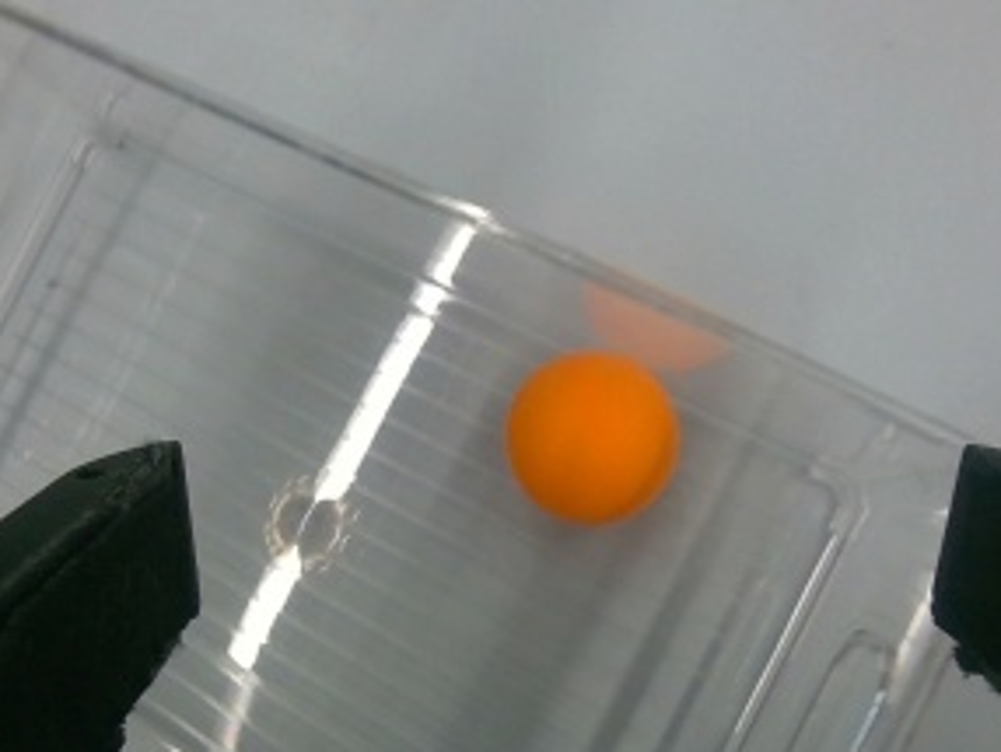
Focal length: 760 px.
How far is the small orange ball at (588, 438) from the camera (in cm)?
17.2
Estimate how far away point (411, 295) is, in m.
0.222
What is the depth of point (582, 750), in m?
0.202
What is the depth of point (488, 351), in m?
0.216
